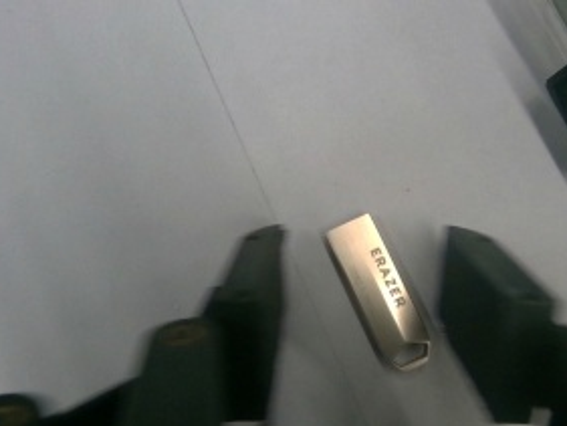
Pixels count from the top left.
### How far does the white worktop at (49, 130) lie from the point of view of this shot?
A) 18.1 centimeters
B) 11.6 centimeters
B)

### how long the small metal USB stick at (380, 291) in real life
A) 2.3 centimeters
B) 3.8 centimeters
B)

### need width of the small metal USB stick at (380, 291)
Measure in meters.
0.013 meters

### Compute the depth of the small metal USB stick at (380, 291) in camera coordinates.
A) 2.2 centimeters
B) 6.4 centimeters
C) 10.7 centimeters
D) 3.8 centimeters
C)

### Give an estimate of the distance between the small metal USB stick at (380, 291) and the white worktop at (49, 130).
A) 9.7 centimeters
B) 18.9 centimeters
A)

